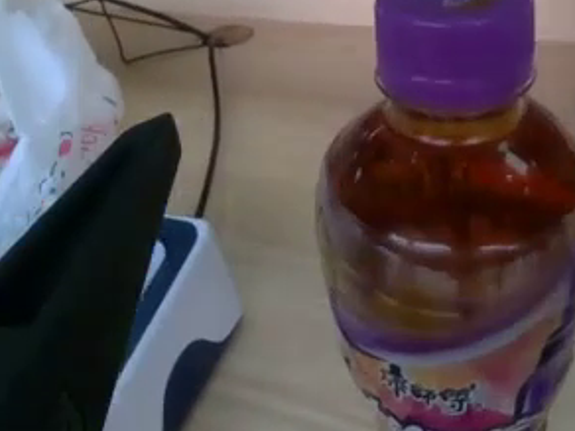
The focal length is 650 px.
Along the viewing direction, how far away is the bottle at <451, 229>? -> The camera sees the bottle at <451, 229> at a depth of 11.2 centimeters.
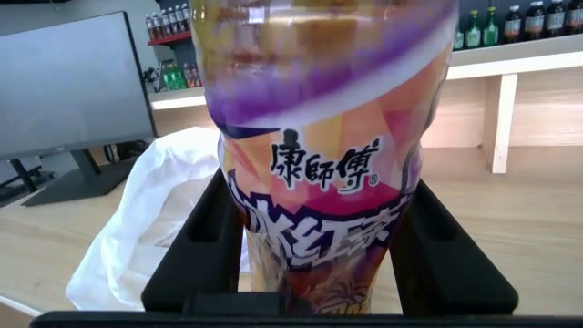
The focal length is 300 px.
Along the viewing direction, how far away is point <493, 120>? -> The camera sees point <493, 120> at a depth of 46.4 centimeters.
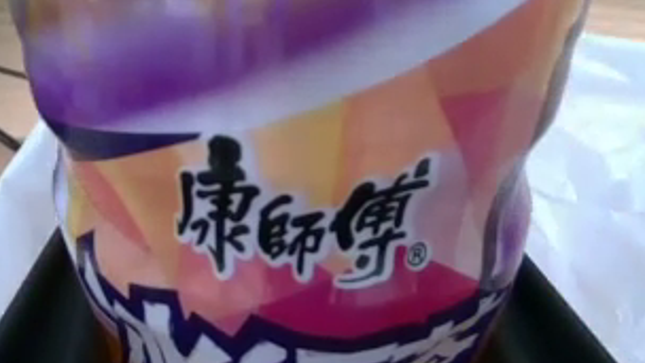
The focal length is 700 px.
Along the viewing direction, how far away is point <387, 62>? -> The camera sees point <387, 62> at a depth of 6.4 centimeters.
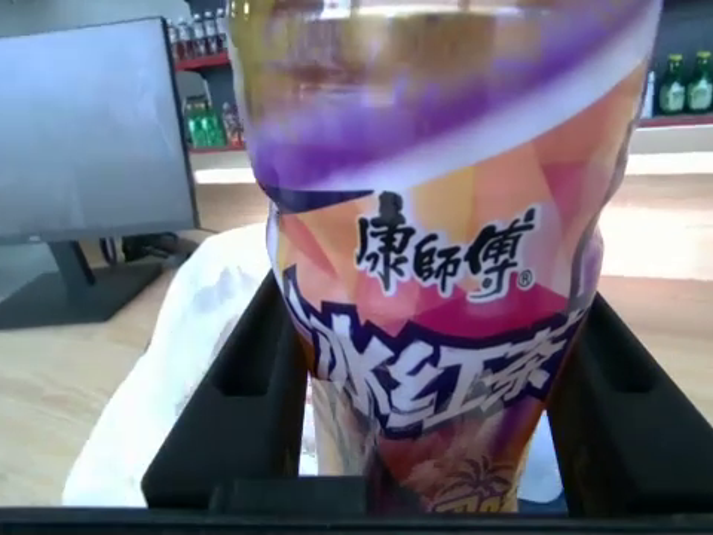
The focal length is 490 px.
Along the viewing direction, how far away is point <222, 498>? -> The camera sees point <222, 498> at a depth of 6.6 centimeters.
